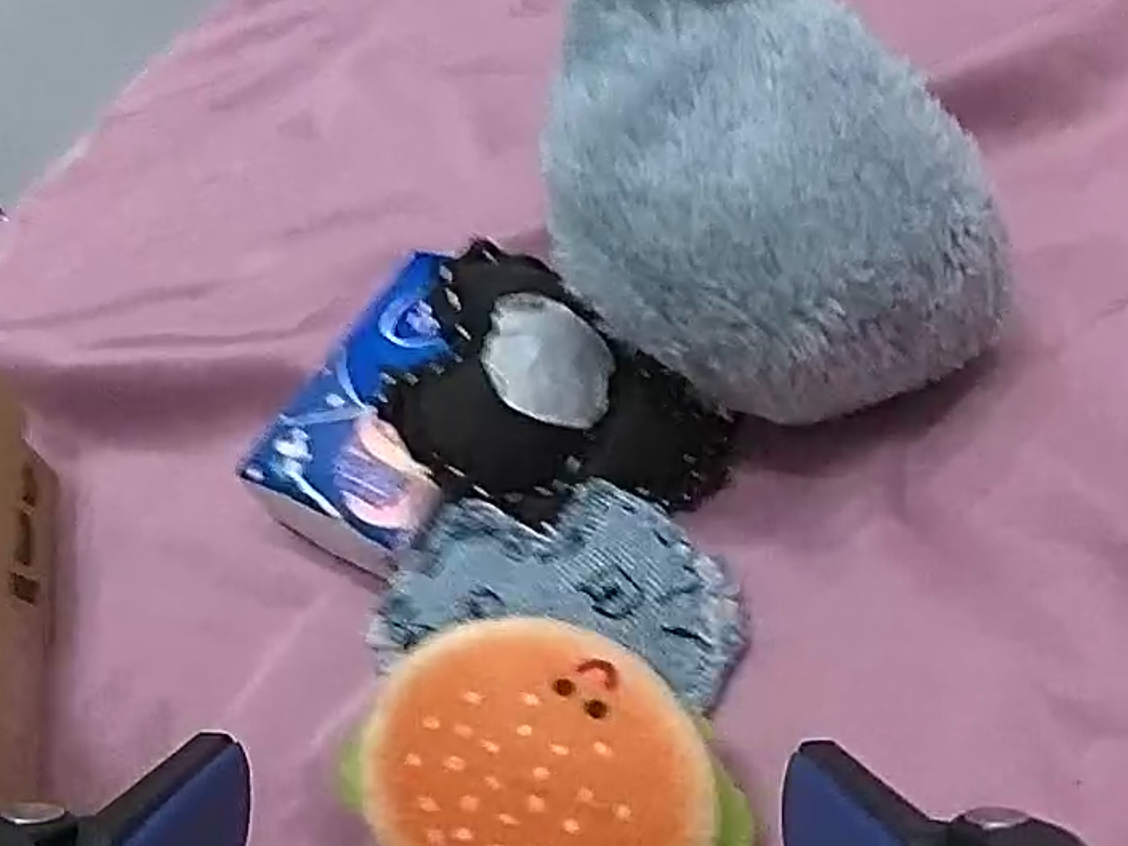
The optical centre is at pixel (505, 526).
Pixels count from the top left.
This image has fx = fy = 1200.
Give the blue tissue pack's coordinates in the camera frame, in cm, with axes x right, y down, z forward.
(-3.9, 0.0, 25.3)
